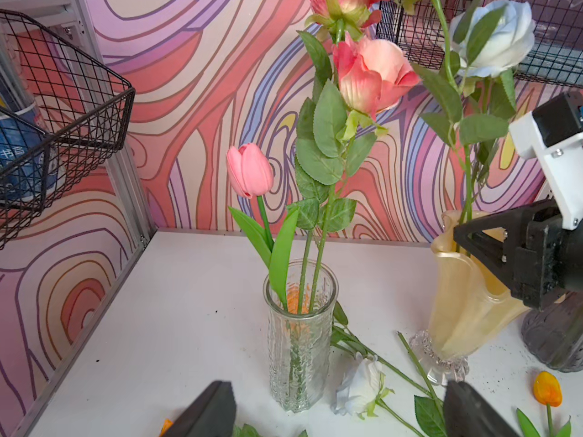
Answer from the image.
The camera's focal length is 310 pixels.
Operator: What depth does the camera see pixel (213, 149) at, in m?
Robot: 0.621 m
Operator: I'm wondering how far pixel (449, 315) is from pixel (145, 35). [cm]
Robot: 58.9 cm
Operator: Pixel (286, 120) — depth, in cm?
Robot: 58.0 cm
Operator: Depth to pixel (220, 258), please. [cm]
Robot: 63.4 cm
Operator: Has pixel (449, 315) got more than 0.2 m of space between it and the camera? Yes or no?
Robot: Yes
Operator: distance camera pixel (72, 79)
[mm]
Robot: 522 mm
